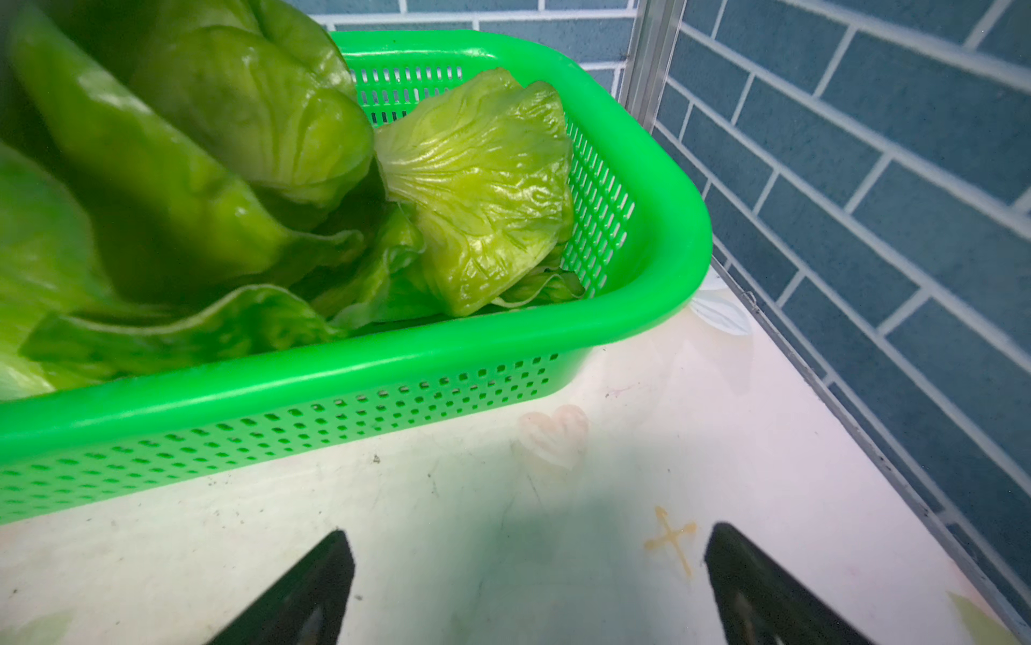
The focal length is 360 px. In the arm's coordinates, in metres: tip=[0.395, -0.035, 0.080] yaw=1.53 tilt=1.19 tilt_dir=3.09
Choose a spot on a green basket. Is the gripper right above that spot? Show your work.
Green basket: at (91, 444)
Going straight down, the gripper lands at: (517, 589)
Gap right in the image ≈ -0.103 m
Gap up in the image ≈ 0.013 m
Image right, in the arm's axes = (cos(yaw), sin(yaw)) = (cos(1.53), sin(1.53)) = (0.041, 0.999)
Image up, in the arm's axes = (-sin(yaw), cos(yaw)) = (-0.999, 0.041)
Move = gap right × image right + gap up × image up = -0.103 × (0.041, 0.999) + 0.013 × (-0.999, 0.041) = (-0.017, -0.102) m
New position = tip + move = (0.395, -0.035) + (-0.017, -0.102) = (0.378, -0.137) m
Length of the move = √((-0.017)² + (-0.102)²) = 0.103 m
Lined up (within 0.02 m)? 0.103 ≥ 0.02, so no
